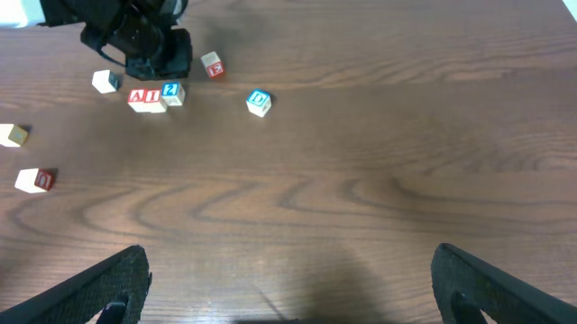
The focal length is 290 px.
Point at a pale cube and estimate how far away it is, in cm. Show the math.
Pixel: (105, 80)
Endpoints: (105, 70), (105, 93)
Apparent size = 93 - 70 = 23 px
Real size ~ 4.2 cm
Distance = focal length * real size / apparent size = 290 * 4.2 / 23 = 53.0 cm
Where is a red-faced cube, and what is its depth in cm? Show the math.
Pixel: (211, 59)
Endpoints: (208, 54), (218, 76)
Apparent size = sqrt((218 - 208)**2 + (76 - 54)**2) = 24 px
Real size ~ 4.3 cm
Distance = focal length * real size / apparent size = 290 * 4.3 / 24 = 52.0 cm
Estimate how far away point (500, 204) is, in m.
0.417
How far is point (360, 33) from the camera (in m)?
0.578
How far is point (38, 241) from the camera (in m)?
0.450
